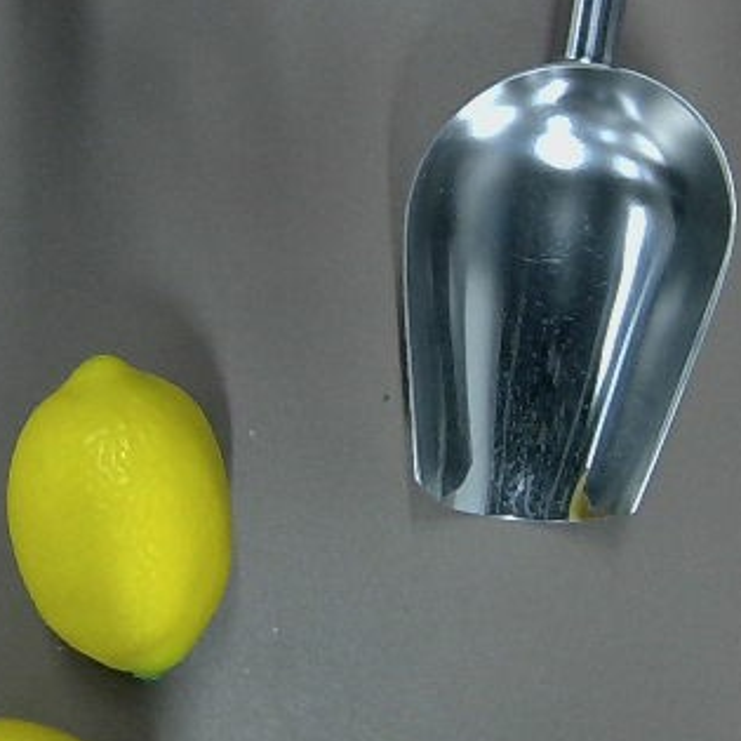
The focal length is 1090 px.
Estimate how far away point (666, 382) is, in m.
0.330
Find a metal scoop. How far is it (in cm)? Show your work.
Location: (568, 219)
Edge pixels: (476, 98), (733, 188)
Apparent size = √((733 - 476)² + (188 - 98)²) = 272 px
Actual size ≈ 8.0 cm
Depth = focal length · actual size / apparent size = 1090 · 8.0 / 272 = 32.1 cm
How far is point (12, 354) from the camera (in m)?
0.359
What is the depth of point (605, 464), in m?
0.335
